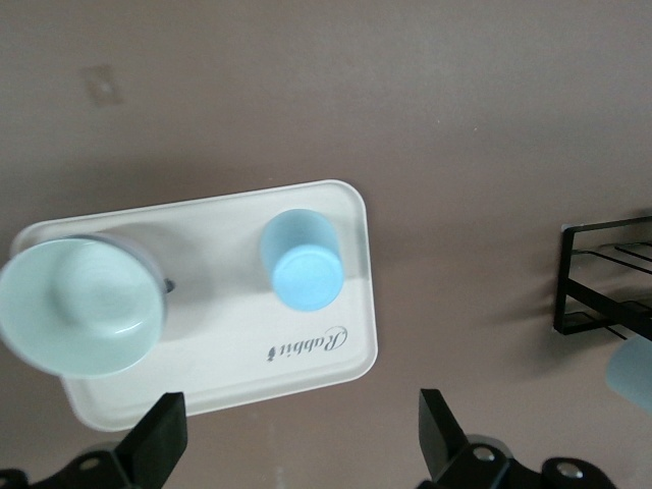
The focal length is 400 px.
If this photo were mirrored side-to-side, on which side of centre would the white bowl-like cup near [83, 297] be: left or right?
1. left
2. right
2

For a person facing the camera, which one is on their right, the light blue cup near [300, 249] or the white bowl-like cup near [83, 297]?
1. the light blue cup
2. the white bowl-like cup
2

